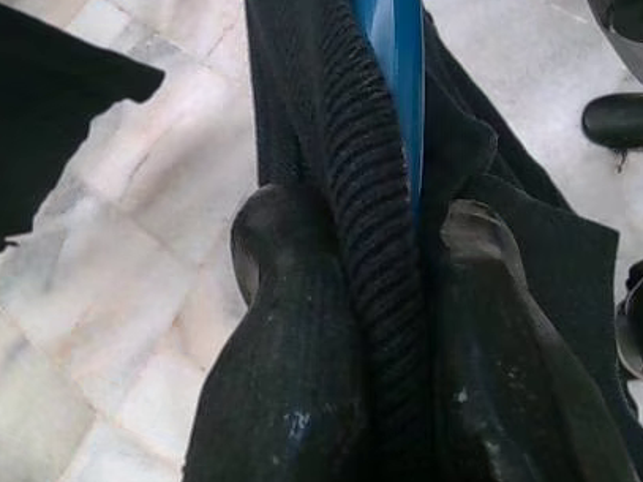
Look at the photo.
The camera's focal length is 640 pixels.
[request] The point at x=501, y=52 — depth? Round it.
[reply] 85 cm
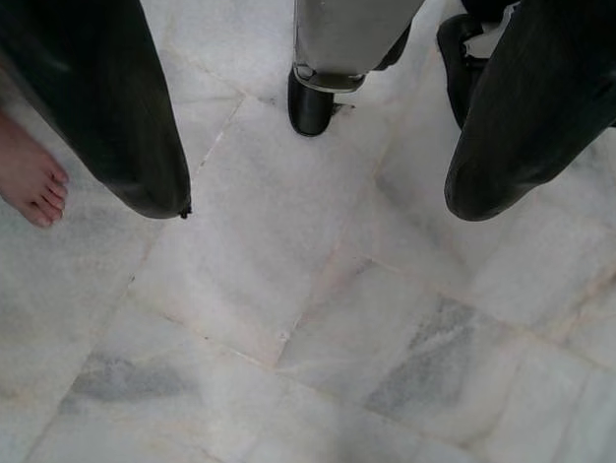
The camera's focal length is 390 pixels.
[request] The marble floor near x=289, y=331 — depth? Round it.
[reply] 67 cm
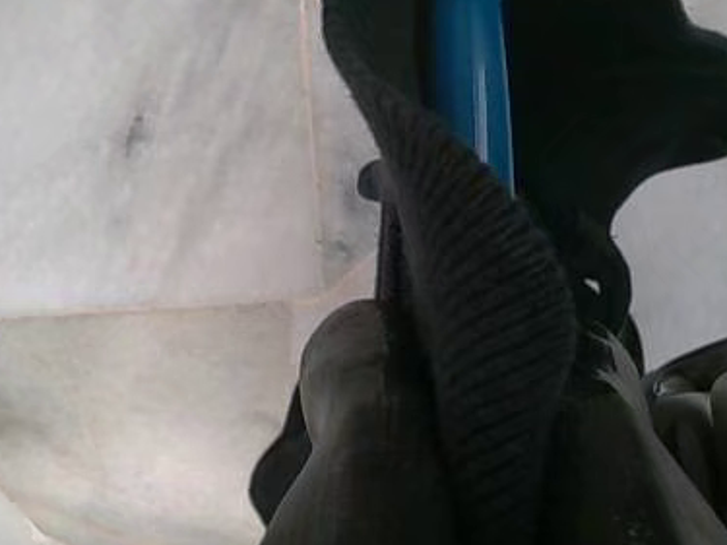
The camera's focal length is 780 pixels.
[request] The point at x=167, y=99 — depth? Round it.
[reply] 68 cm
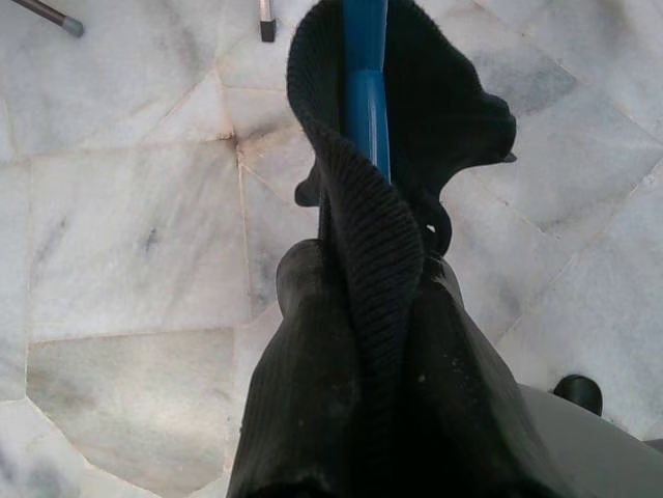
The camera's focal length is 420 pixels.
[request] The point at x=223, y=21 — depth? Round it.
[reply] 73 cm
